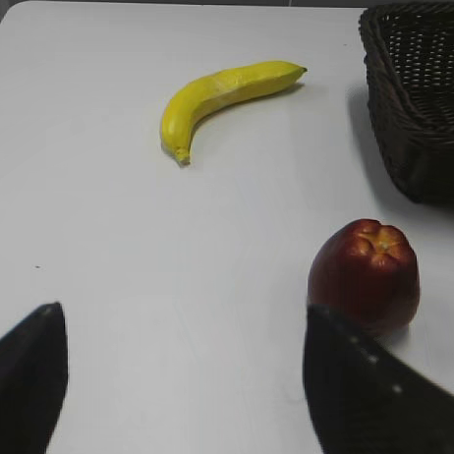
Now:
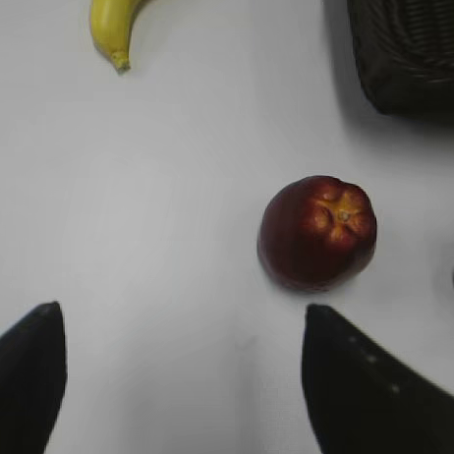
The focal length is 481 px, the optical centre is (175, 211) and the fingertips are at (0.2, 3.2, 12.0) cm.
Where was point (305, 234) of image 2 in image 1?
[349, 261]
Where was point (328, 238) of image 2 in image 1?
[370, 262]
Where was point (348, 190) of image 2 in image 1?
[385, 228]
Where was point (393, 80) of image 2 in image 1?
[418, 159]
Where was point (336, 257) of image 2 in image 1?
[381, 285]
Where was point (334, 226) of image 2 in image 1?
[375, 253]
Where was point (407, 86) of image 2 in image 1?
[428, 159]
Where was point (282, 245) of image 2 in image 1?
[328, 277]
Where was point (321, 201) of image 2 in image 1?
[361, 234]
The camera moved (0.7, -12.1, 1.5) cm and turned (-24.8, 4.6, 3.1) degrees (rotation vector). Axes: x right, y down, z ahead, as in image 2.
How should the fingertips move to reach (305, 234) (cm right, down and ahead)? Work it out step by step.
In image 1: (349, 261)
Lens distortion: small
Corrected for the turn = (349, 261) rotated by (24.8, -4.6, -3.1) degrees = (311, 39)
Parallax in y = 39 - 234 = -195 px
Pixels from centre = 39 - 211 = -172 px
Depth = (focal length * move down - pixels from centre * move ahead) / parallax = (481 * (-12.1) - (-172) * 1.5) / (-195) = (-5820.1 - (-258)) / (-195) = -5562.1 / (-195) = 28.5 cm
Right of the camera = (x - centre x) * depth / focal length = (305 - 175) * 28.5 / 481 = 7.7 cm
Down from the camera = (y - centre y) * depth / focal length = (234 - 211) * 28.5 / 481 = 1.4 cm
Offset = (right, down, depth) - fingertips = (7.7, 1.4, 28.5) - (0.2, 3.2, 12.0) = (7.5, -1.8, 16.5) cm
Is that point where the fingertips would close? no
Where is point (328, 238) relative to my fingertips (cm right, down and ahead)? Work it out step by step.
In image 1: (370, 262)
Lens distortion: small
Corrected for the turn = (370, 262) rotated by (24.8, -4.6, -3.1) degrees = (332, 39)
Parallax in y = 39 - 238 = -199 px
Pixels from centre = 39 - 211 = -172 px
Depth = (focal length * move down - pixels from centre * move ahead) / parallax = (481 * (-12.1) - (-172) * 1.5) / (-199) = (-5820.1 - (-258)) / (-199) = -5562.1 / (-199) = 28.0 cm
Right of the camera = (x - centre x) * depth / focal length = (328 - 175) * 28.0 / 481 = 8.9 cm
Down from the camera = (y - centre y) * depth / focal length = (238 - 211) * 28.0 / 481 = 1.6 cm
Offset = (right, down, depth) - fingertips = (8.9, 1.6, 28.0) - (0.2, 3.2, 12.0) = (8.7, -1.6, 16.0) cm
Is that point where the fingertips would close? no
